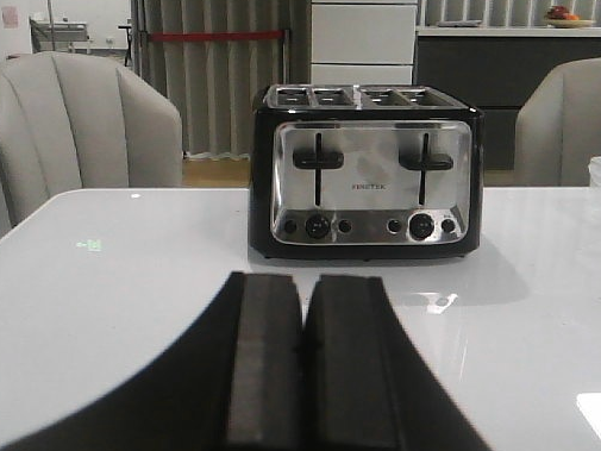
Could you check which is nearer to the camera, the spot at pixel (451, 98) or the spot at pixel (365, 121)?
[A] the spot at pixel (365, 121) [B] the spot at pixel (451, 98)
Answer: A
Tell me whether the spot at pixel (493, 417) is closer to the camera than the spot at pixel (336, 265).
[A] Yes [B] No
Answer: A
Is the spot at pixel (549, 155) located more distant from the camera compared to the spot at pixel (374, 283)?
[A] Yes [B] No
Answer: A
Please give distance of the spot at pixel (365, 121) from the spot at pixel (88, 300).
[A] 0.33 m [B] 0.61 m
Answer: A
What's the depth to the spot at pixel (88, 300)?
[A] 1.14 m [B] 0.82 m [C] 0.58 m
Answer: C
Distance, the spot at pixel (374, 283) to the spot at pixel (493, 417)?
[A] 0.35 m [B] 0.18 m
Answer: A
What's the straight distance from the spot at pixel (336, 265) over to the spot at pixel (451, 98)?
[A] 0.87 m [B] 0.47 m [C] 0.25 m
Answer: C
